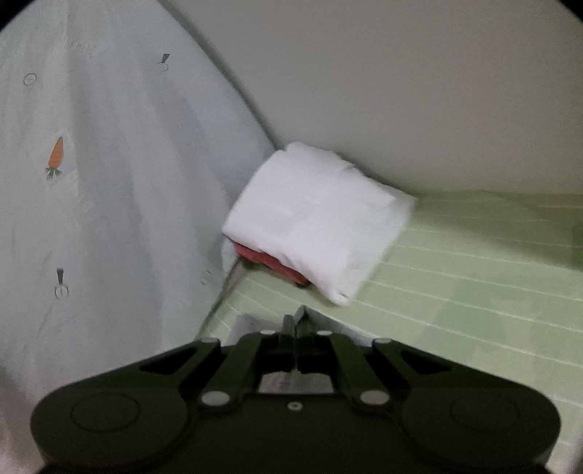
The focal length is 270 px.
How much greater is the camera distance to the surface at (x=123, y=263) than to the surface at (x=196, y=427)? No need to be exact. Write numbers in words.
thirty-eight centimetres

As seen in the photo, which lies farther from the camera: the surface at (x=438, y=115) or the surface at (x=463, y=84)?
the surface at (x=438, y=115)

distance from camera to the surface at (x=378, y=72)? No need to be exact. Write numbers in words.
thirty-three centimetres

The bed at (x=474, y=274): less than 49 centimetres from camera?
yes

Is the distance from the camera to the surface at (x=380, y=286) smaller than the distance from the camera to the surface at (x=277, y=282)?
yes

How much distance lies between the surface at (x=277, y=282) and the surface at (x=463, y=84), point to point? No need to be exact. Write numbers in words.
forty-eight centimetres

